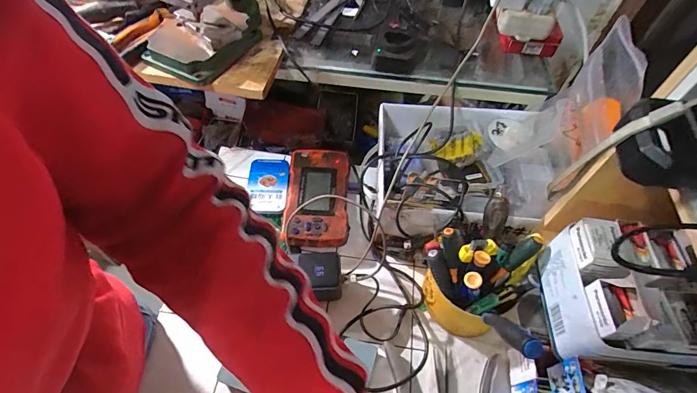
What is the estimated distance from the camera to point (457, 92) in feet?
1.884

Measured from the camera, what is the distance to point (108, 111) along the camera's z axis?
209 mm

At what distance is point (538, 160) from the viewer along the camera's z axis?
499 mm

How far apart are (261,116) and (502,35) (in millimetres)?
467

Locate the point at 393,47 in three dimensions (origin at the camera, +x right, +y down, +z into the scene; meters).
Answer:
(0.068, -0.224, 0.560)

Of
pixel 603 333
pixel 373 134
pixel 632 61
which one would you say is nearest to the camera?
pixel 603 333

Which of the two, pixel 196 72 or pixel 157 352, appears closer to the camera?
pixel 157 352

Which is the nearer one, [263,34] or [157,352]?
[157,352]

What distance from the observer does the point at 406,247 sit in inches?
21.22

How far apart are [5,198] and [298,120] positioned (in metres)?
0.658

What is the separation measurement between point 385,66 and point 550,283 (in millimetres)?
368

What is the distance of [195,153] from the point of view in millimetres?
288

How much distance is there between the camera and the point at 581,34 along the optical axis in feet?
2.315

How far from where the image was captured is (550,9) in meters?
0.581

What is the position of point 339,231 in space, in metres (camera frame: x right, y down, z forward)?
(-0.013, 0.051, 0.541)

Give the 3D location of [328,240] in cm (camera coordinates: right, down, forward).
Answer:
(-2.9, 6.3, 53.6)

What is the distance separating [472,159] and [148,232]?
0.430 metres

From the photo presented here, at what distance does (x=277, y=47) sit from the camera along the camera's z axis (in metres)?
0.563

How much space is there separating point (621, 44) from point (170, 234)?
1.675 feet

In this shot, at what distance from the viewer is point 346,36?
611 millimetres

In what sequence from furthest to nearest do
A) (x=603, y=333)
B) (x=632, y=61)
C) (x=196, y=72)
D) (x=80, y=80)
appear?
(x=196, y=72), (x=632, y=61), (x=603, y=333), (x=80, y=80)

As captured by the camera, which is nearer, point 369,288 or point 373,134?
point 369,288

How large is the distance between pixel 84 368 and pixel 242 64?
0.406 meters
